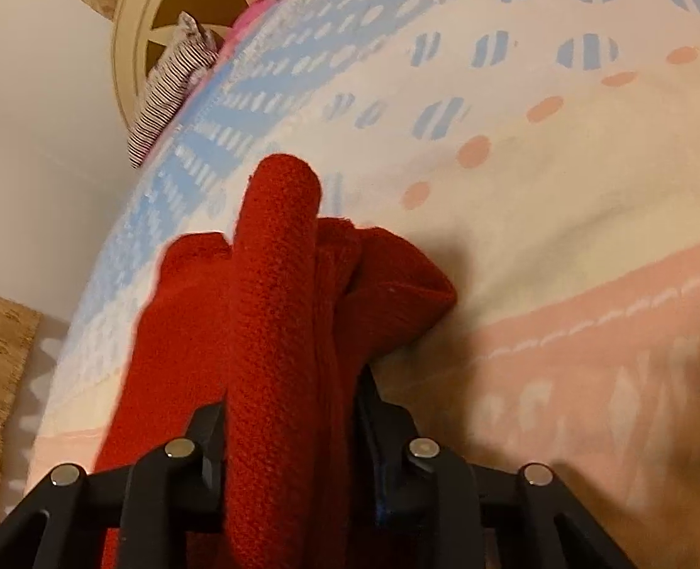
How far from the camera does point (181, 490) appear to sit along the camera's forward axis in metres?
0.065

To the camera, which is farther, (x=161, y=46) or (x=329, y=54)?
(x=161, y=46)

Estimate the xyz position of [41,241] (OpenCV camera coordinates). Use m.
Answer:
(-1.514, -0.211, 1.480)

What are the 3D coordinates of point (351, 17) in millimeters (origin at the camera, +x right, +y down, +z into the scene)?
(10, -255, 311)

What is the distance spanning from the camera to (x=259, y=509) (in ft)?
0.205

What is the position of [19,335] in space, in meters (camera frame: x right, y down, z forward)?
(-1.456, 0.243, 1.260)

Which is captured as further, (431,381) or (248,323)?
(431,381)

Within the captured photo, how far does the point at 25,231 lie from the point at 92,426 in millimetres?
1773

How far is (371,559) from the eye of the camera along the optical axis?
79 mm

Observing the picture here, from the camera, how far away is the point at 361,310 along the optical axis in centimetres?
10.9

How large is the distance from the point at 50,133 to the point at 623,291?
7.530ft

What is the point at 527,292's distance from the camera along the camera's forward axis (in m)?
0.098

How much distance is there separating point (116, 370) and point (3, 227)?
1.790 m

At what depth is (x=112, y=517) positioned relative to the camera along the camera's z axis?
0.189ft

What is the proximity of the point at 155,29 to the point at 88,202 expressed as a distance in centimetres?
107.1

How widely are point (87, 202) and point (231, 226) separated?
2.020 meters

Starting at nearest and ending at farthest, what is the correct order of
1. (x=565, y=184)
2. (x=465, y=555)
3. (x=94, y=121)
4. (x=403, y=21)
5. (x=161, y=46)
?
(x=465, y=555) < (x=565, y=184) < (x=403, y=21) < (x=161, y=46) < (x=94, y=121)

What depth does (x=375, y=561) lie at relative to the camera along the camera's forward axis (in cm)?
7.9

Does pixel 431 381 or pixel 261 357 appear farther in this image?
pixel 431 381

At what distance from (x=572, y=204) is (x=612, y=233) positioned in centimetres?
1.7

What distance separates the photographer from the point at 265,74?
42.8cm

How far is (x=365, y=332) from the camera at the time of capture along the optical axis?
10.8 cm

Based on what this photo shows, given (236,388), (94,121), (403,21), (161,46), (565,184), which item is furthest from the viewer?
(94,121)
